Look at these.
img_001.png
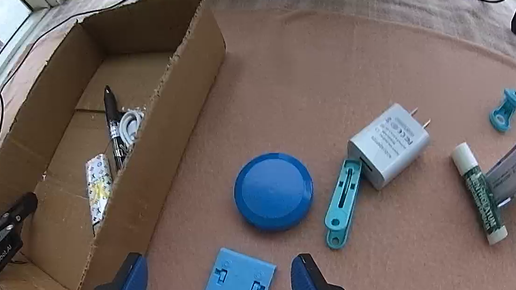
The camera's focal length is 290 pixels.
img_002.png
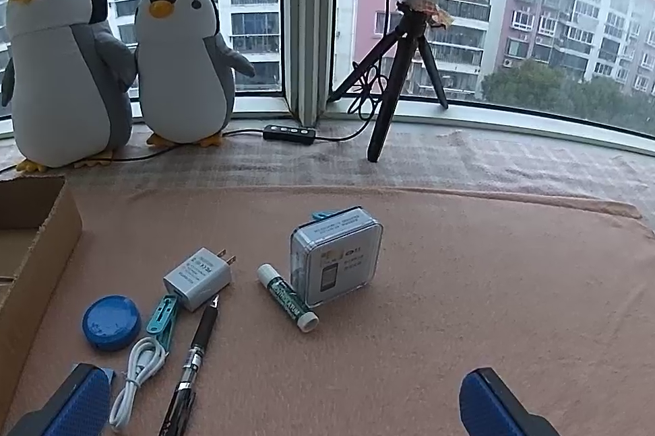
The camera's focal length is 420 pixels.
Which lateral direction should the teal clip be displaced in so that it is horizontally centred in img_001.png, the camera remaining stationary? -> left
